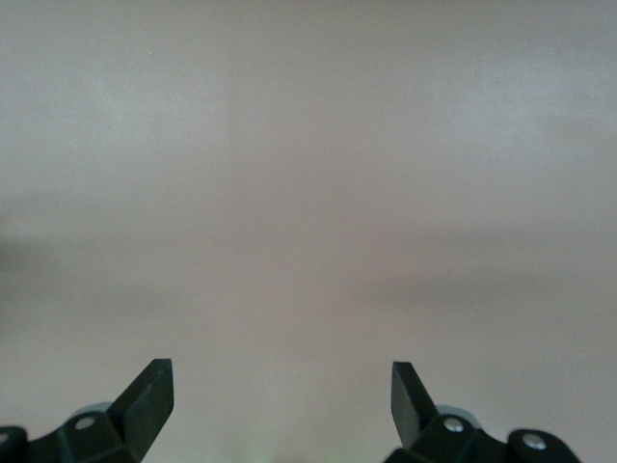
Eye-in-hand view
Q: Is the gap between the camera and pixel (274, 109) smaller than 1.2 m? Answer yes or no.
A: yes
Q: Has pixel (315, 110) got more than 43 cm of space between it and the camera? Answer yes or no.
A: yes
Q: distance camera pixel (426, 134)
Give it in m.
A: roughly 0.549 m
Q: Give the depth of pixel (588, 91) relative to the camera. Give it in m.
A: roughly 0.539 m
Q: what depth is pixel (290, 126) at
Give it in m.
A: roughly 0.543 m
